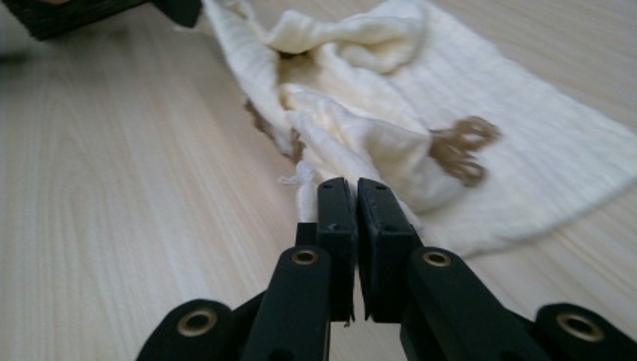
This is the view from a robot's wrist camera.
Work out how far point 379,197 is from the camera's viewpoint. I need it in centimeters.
roughly 8.8 cm
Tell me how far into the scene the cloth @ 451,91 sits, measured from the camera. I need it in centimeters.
roughly 20.9 cm
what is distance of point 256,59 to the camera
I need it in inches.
roughly 7.1 in
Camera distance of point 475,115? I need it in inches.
roughly 7.7 in
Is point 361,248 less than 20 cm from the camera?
yep
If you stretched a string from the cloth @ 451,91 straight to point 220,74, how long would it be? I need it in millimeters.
roughly 162 mm
